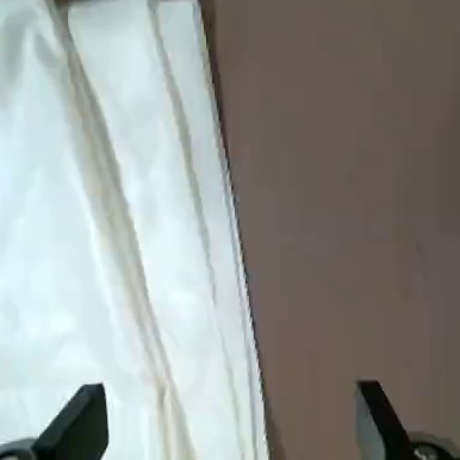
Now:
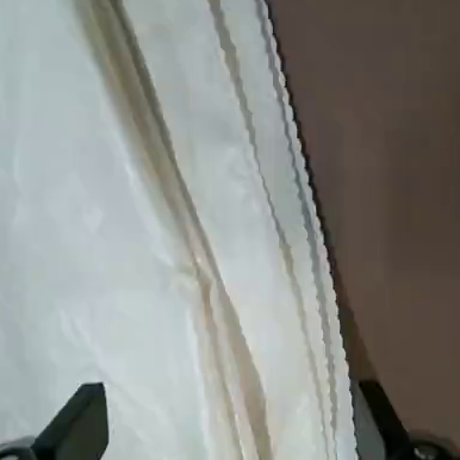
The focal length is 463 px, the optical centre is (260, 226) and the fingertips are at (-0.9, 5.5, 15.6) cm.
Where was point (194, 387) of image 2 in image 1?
out of view
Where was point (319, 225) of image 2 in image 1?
[256, 354]
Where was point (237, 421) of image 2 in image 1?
out of view
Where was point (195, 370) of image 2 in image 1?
[145, 457]
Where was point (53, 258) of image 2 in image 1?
[16, 351]
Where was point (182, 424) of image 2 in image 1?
out of view
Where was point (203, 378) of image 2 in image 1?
out of view
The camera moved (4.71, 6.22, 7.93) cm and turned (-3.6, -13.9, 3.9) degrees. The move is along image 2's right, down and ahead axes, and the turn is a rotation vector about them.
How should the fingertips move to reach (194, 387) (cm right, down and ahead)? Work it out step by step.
Match in image 1: out of view, so can't triangulate
Depth by eye ≈ 26.7 cm
Right of the camera = (x − centre x) × depth / focal length = (194 − 260) × 26.7 / 463 = -3.8 cm
Down from the camera = (y − centre y) × depth / focal length = (387 − 226) × 26.7 / 463 = 9.3 cm
Offset = (right, down, depth) − fingertips = (-3.8, 9.3, 26.7) − (-0.9, 5.5, 15.6) = (-2.9, 3.8, 11.1) cm
Would closing now pinch that exact spot? no
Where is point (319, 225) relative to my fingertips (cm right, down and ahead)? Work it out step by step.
Match in image 1: (256, 354)
Lens distortion: small
Without the rotation = (256, 354) rotated by (3.6, 13.9, -3.9) degrees = (377, 322)
Parallax in y = 322 − 225 = 97 px
Pixels from centre = 322 − 226 = 96 px
Depth = (focal length × move down − pixels from centre × move ahead) / parallax = (463 × 6.22 − 96 × 7.93) / 97 = (2879.86 − 761.28) / 97 = 2118.58 / 97 = 21.8 cm
Right of the camera = (x − centre x) × depth / focal length = (319 − 260) × 21.8 / 463 = 2.8 cm
Down from the camera = (y − centre y) × depth / focal length = (225 − 226) × 21.8 / 463 = 0.0 cm
Offset = (right, down, depth) − fingertips = (2.8, 0.0, 21.8) − (-0.9, 5.5, 15.6) = (3.7, -5.5, 6.2) cm
Would closing now pinch that exact spot? no
